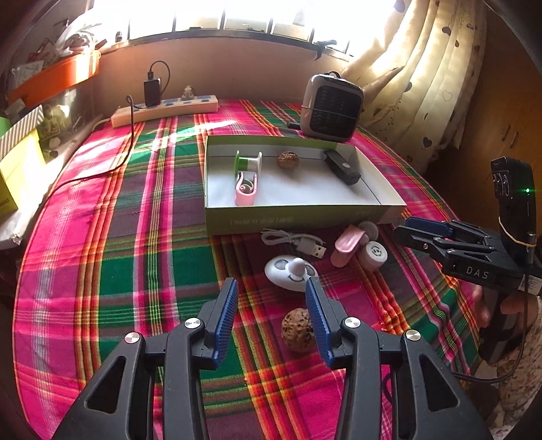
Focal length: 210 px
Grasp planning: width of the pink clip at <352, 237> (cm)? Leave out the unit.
2.0
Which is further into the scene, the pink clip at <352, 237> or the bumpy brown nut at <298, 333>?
pink clip
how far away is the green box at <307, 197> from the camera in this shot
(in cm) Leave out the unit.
25.0
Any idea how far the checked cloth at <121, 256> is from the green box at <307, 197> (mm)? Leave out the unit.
216
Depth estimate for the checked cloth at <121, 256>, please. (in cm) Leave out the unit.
15.8
